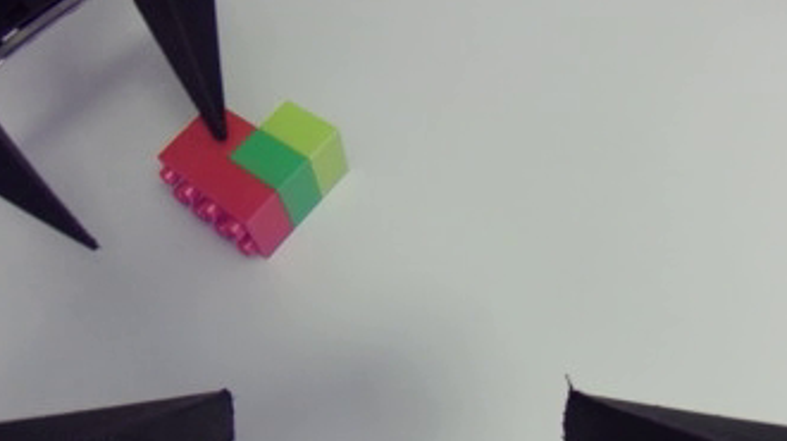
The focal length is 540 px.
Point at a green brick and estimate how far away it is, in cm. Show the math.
Position in the image: (270, 160)
Endpoints: (249, 136), (314, 206)
Size in the image = sqrt((314 - 249)^2 + (206 - 136)^2) = 96 px
Real size ≈ 4.2 cm
Depth = focal length * real size / size in the image = 540 * 4.2 / 96 = 23.6 cm
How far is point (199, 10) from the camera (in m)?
0.177
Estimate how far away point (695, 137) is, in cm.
25.0
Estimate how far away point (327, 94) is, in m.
0.270
